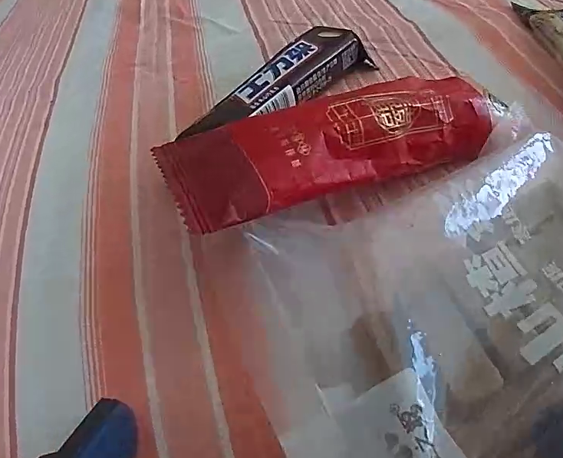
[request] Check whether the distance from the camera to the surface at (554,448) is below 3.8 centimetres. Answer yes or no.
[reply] No
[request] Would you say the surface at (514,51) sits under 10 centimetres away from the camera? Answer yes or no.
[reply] No
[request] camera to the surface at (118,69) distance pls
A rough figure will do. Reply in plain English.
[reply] 22 centimetres, roughly.
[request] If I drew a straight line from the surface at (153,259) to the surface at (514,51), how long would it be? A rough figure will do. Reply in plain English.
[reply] Around 20 centimetres, point to point.
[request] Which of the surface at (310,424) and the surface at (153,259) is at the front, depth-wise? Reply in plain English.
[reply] the surface at (310,424)
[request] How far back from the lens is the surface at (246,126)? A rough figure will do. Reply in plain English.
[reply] Somewhere near 14 centimetres.
